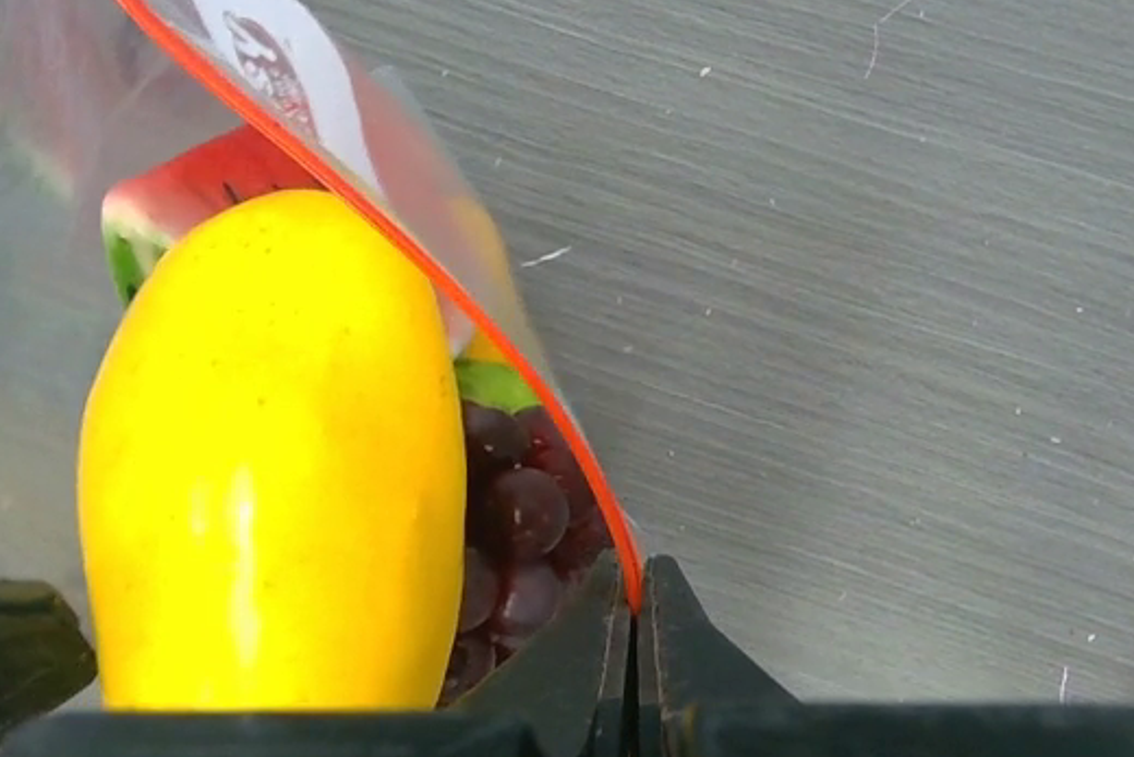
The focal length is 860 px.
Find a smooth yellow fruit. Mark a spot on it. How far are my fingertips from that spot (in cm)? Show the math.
Where the fingertips would meet: at (634, 570), depth ≈ 14.9 cm
Smooth yellow fruit: at (273, 457), depth ≈ 13.0 cm
Ahead = object depth − fingertip depth = 13.0 − 14.9 = -1.9 cm
Right of the fingertips ≈ -5.5 cm
Down from the fingertips ≈ -1.9 cm
Total distance = √(ahead² + right² + down²) = √((-1.9)² + (-5.5)² + (-1.9)²) = 6.1 cm
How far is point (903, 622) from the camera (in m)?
0.390
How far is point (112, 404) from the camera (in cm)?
13.7
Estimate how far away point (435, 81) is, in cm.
43.0
